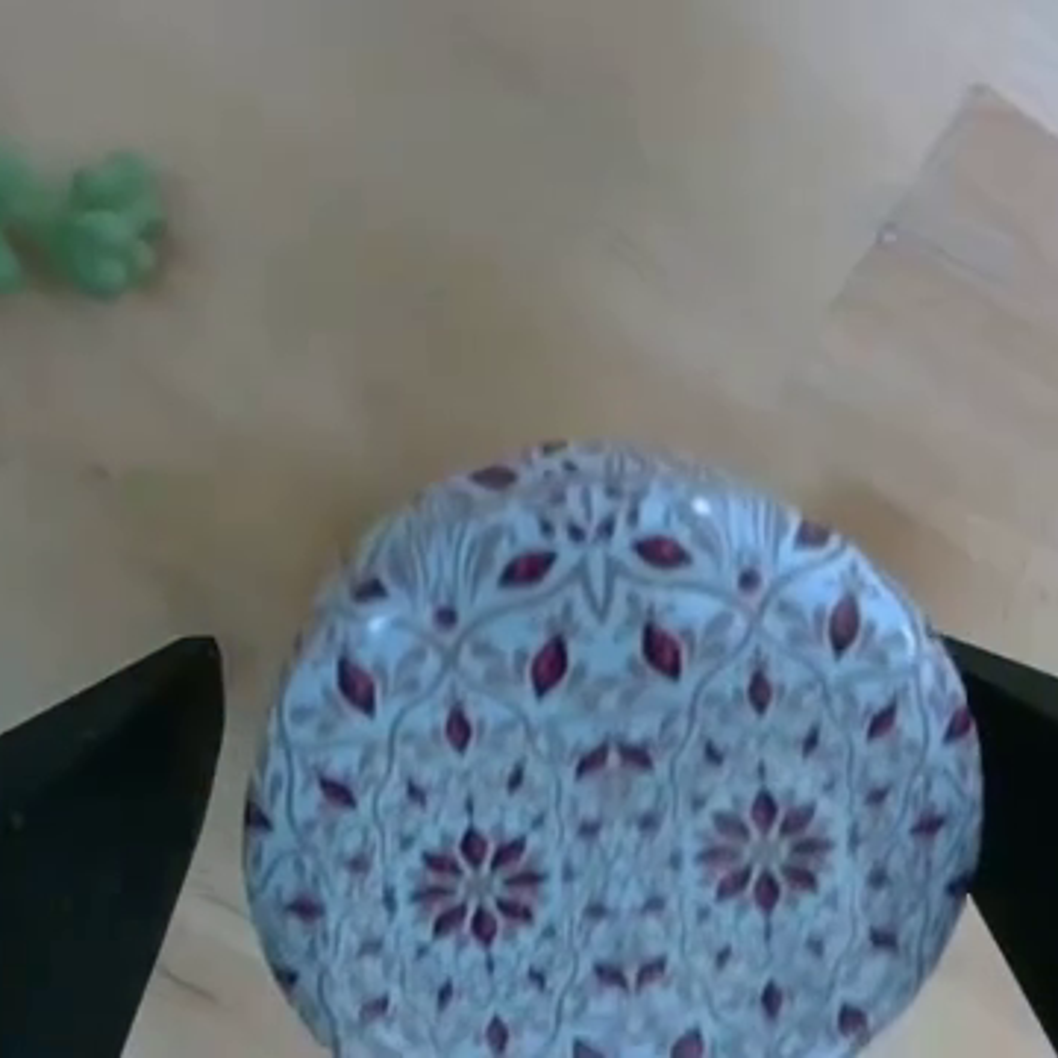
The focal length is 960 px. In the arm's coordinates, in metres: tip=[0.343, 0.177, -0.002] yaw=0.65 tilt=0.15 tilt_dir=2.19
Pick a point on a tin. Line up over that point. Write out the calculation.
Tin: pixel (615, 747)
Spot straight below the gripper: (582, 687)
Gap right in the picture ≈ -0.001 m
Gap up in the picture ≈ 0.010 m, after correcting for the viewing angle (in raw pixels, the point is below the landing spot)
Picture right, in the arm's axes = (cos(yaw), sin(yaw)) = (cos(0.65), sin(0.65)) = (0.796, 0.605)
Picture up, in the arm's axes = (-sin(yaw), cos(yaw)) = (-0.605, 0.796)
Move = gap right × picture right + gap up × picture up = -0.001 × (0.796, 0.605) + 0.010 × (-0.605, 0.796) = (-0.007, 0.007) m
Target = tip + move = (0.343, 0.177) + (-0.007, 0.007) = (0.336, 0.184) m
Distance to move = √((-0.007)² + 0.007²) = 0.010 m
Lined up before moving (within 0.02 m)? 0.010 < 0.02, so yes
